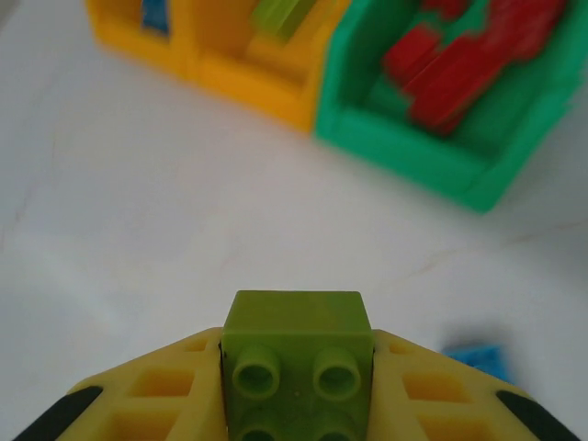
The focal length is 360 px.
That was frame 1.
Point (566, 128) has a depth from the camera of 9.1 inches.
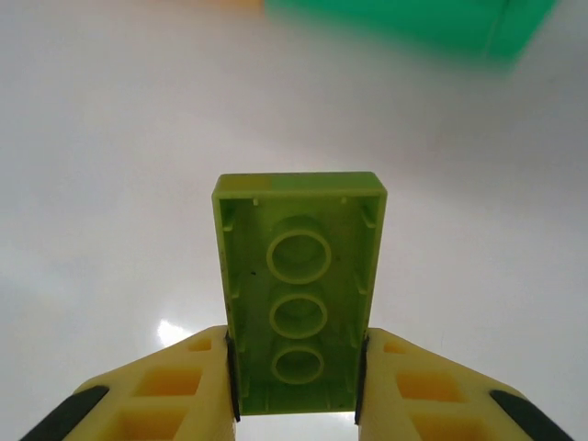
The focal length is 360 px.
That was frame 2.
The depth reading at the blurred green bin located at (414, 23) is 6.4 inches.
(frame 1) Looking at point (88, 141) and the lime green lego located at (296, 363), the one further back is point (88, 141).
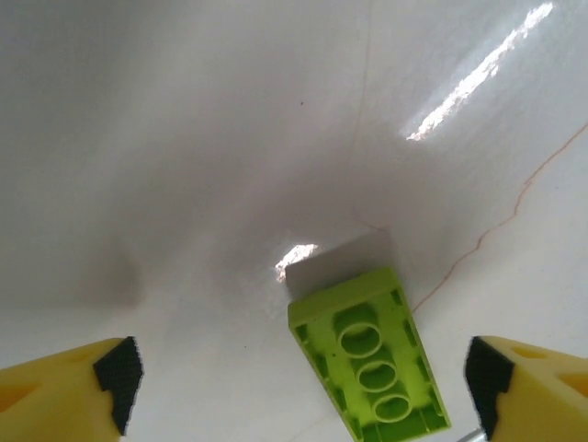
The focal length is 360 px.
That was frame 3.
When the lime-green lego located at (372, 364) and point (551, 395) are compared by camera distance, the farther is the lime-green lego located at (372, 364).
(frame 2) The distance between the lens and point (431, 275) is 7.8 inches.
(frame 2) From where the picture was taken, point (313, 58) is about 8.0 inches away.
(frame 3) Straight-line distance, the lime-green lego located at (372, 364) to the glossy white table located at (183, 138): 3.1 inches.
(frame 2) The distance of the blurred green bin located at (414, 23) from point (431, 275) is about 5.0 inches.
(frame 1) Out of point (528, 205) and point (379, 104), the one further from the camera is point (379, 104).
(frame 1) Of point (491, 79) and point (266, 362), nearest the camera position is point (266, 362).
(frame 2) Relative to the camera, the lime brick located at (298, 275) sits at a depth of 3.1 inches.
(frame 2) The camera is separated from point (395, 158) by 7.8 inches.
